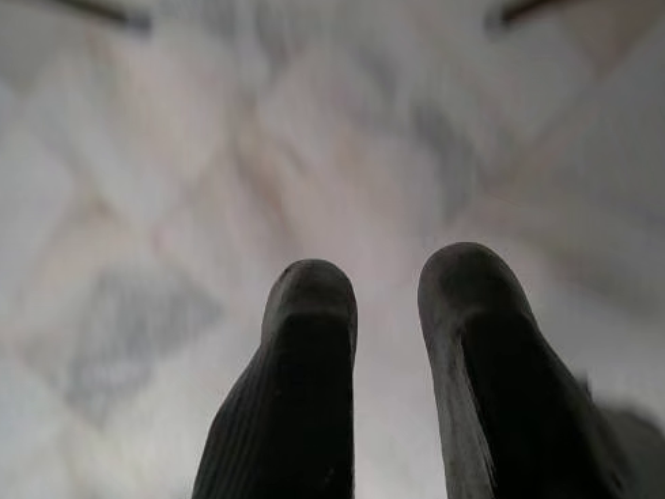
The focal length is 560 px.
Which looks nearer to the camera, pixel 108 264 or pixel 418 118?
pixel 418 118

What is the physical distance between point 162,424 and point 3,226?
0.373 metres

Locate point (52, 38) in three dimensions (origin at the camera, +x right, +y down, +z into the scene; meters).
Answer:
(-0.404, -0.304, 0.818)

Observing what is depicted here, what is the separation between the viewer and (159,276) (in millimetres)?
723

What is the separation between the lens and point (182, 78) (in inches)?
28.84

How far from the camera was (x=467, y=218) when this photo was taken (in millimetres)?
643

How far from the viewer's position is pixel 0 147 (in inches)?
32.58

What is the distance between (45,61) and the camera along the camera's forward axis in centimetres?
81.9

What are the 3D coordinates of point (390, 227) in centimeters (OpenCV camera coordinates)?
(6.9, -2.6, 66.0)

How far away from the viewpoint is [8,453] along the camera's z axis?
0.792 m

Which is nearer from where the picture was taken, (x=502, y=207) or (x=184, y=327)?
(x=502, y=207)

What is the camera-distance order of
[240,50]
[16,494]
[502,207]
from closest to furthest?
[502,207] < [240,50] < [16,494]

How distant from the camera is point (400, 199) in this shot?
25.89 inches

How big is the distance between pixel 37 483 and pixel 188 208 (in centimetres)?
44.4

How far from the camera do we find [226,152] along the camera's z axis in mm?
705

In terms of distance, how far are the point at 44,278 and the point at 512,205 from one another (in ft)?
2.061

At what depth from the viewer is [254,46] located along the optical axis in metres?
0.702

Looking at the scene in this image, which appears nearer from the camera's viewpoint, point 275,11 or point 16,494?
point 275,11

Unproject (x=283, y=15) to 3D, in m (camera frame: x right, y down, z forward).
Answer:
(-0.060, -0.289, 0.693)

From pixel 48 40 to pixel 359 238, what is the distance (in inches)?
21.72

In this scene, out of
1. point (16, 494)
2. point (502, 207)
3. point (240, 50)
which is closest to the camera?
point (502, 207)

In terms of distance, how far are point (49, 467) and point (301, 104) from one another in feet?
1.967

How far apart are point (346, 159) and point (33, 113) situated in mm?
480
